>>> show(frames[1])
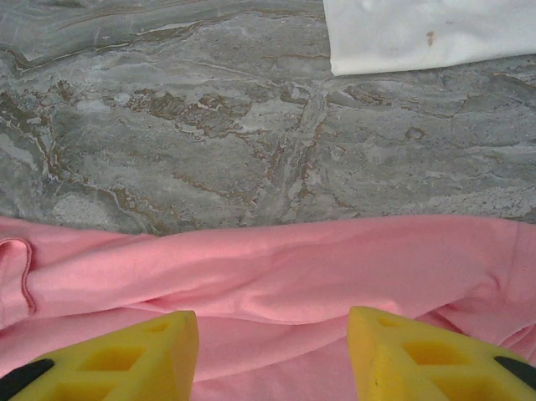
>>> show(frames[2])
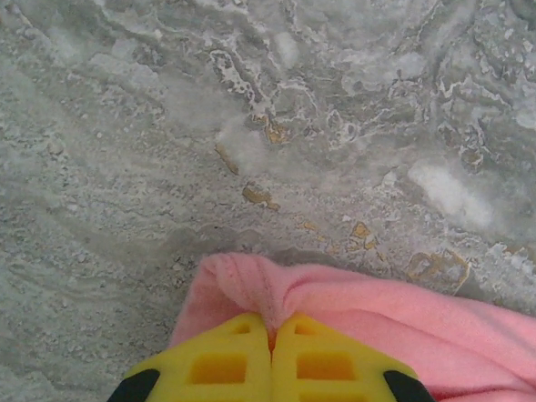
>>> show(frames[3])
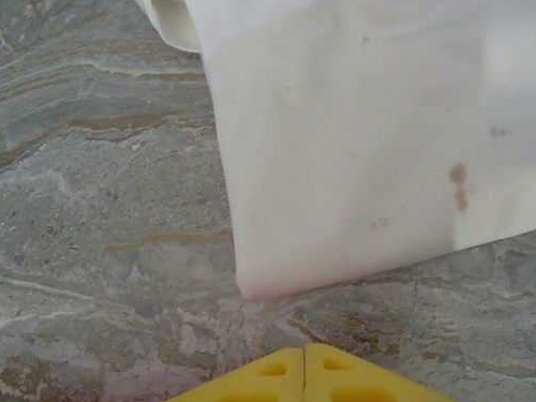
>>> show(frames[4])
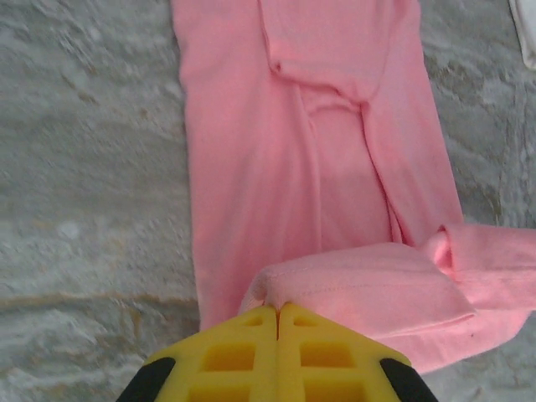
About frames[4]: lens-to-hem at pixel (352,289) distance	12cm
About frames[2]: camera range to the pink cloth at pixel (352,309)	11cm
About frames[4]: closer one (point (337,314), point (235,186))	point (337,314)
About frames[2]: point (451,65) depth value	11cm
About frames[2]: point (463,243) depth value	12cm
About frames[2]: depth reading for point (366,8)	11cm
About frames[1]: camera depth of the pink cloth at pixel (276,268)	23cm
